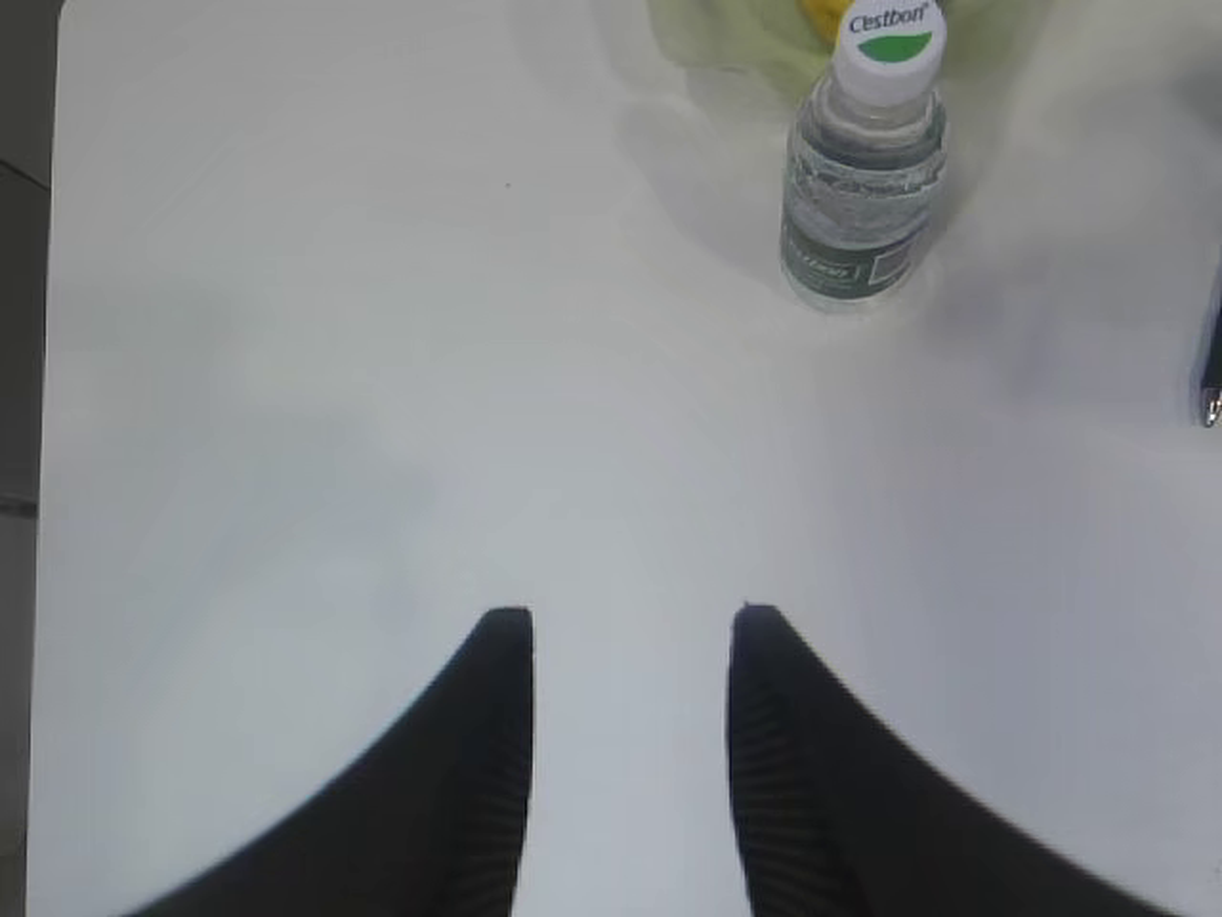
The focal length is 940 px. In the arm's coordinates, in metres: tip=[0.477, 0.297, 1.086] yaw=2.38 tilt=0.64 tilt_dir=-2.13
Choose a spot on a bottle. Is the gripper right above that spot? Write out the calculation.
Bottle: pixel (867, 138)
Going straight down, the gripper lands at: (720, 677)
Gap right in the image: about 0.057 m
Gap up in the image: about 0.173 m
Image right, in the arm's axes = (cos(yaw), sin(yaw)) = (cos(2.38), sin(2.38)) = (-0.724, 0.690)
Image up, in the arm's axes = (-sin(yaw), cos(yaw)) = (-0.690, -0.724)
Move = gap right * image right + gap up * image up = 0.057 * (-0.724, 0.690) + 0.173 * (-0.690, -0.724) = (-0.161, -0.086) m
Target = tip + move = (0.477, 0.297) + (-0.161, -0.086) = (0.316, 0.211) m
Distance to move = sqrt((-0.161)^2 + (-0.086)^2) = 0.183 m
Lined up (within 0.02 m)? 0.183 >= 0.02, so no
